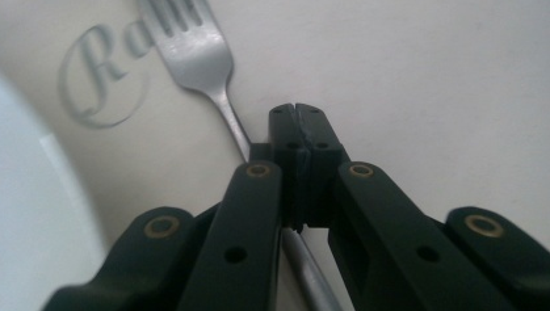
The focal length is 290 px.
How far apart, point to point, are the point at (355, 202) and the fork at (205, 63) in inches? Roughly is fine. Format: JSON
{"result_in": 3}
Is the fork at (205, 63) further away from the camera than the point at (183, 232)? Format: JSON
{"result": true}
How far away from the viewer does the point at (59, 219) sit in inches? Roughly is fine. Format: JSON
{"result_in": 4}
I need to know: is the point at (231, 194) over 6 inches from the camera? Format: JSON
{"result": false}
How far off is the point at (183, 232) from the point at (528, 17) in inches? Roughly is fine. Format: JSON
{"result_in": 7}
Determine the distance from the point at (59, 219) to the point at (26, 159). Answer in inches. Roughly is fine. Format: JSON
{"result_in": 1}
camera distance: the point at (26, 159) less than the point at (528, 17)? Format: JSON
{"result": true}
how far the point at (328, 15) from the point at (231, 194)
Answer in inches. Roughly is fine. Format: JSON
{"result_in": 4}
